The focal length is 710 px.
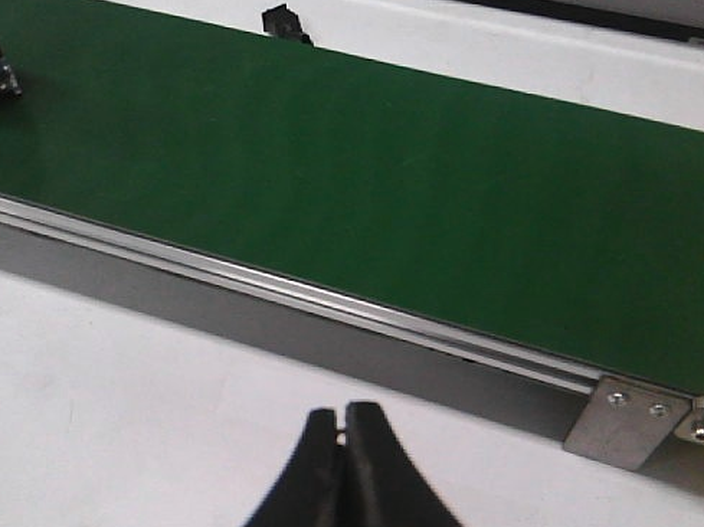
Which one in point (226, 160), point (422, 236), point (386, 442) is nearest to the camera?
point (386, 442)

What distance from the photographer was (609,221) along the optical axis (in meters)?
0.315

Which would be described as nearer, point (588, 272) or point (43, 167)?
point (588, 272)

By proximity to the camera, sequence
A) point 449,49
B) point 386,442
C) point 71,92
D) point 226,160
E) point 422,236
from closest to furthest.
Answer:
point 386,442
point 422,236
point 226,160
point 71,92
point 449,49

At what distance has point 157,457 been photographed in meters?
0.321

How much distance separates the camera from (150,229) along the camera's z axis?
1.009 feet

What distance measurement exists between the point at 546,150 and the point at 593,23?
0.747ft

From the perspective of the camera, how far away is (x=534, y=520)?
1.004 feet

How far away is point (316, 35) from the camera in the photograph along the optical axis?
0.509 m

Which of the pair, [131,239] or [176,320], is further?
[176,320]

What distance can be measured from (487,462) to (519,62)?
0.289 metres

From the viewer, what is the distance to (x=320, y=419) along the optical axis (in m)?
0.107

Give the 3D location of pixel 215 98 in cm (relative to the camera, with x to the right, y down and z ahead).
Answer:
(-7.0, -8.4, 36.1)

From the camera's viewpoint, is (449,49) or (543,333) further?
(449,49)

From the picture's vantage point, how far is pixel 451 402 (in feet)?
1.105

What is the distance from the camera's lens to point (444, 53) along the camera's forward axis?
49.7 centimetres

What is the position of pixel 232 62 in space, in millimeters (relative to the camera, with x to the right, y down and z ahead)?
(-64, -107, 377)

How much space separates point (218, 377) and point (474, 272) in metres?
0.136

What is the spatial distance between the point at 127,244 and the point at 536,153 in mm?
194

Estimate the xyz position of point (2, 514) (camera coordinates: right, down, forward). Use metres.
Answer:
(-0.150, 0.108, 0.304)

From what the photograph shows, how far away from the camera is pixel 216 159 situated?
0.335 m

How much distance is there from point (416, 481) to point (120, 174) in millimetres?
274

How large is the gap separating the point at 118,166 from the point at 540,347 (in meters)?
0.205
